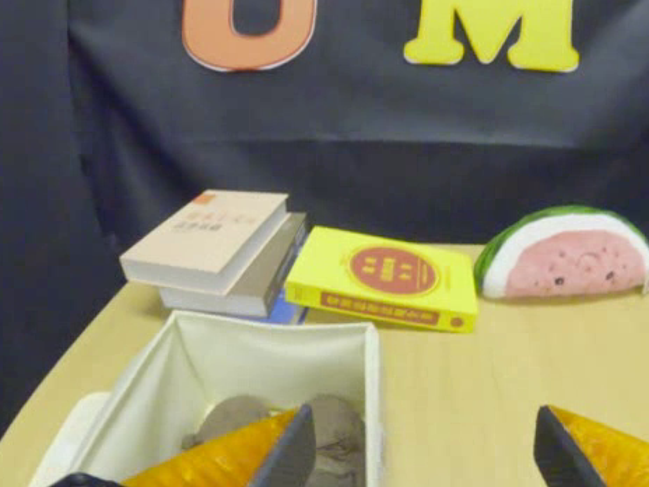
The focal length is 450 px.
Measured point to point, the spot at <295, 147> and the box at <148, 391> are 69.0 cm apart.
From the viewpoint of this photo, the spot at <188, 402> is 40.1 cm away.
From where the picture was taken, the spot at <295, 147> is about 92.0 cm away.
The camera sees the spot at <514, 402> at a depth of 45.8 cm.
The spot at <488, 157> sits 86.2 cm from the camera.
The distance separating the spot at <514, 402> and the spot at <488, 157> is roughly 59.4 cm.
